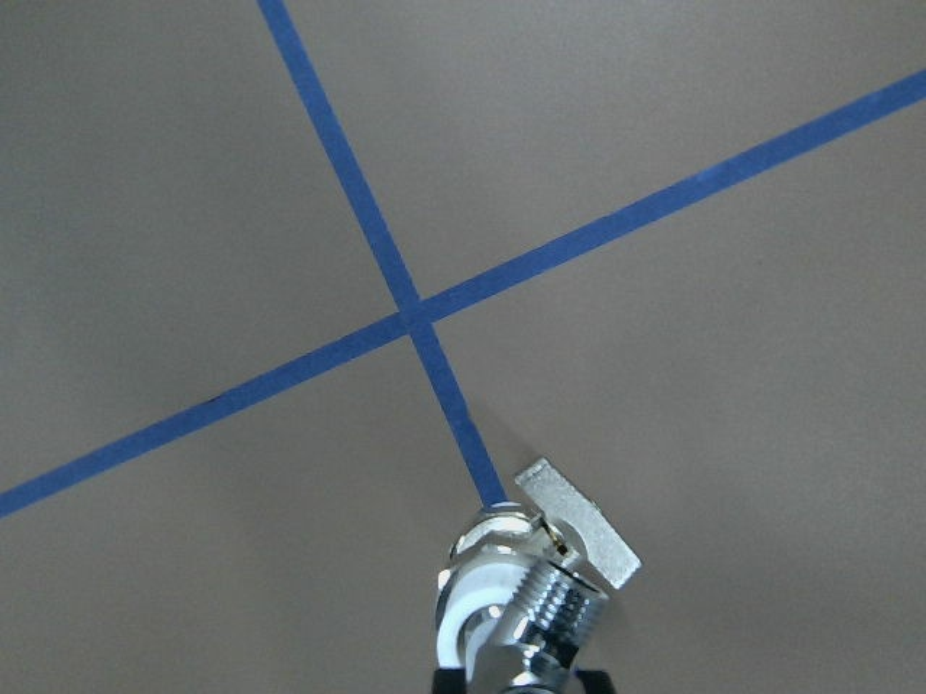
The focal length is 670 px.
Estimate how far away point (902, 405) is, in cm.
25.2
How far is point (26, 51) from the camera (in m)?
0.297
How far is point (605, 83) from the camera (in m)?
0.265
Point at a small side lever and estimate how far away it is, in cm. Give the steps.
Location: (579, 519)
Edge pixels: (527, 468), (631, 574)
Size in pixels = sqrt((631 - 527)^2 + (574 - 468)^2) = 148 px
Physical size: about 4.8 cm
Distance = focal length * physical size / size in pixels = 670 * 4.8 / 148 = 21.7 cm
